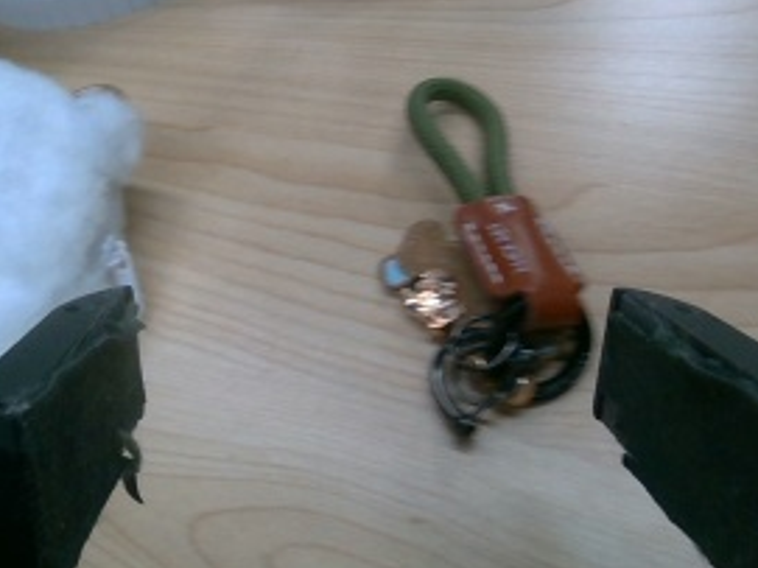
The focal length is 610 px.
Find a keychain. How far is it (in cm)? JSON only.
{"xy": [488, 284], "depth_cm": 14.6}
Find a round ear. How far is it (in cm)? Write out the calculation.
Location: (113, 121)
Endpoints: (101, 87), (128, 178)
Span in the image = √((128 - 101)² + (178 - 87)²) = 95 px
True span ≈ 3.0 cm
Depth = focal length · true span / span in the image = 610 · 3.0 / 95 = 19.3 cm
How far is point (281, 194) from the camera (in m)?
0.20
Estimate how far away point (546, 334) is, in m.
0.15
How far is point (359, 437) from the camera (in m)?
0.15
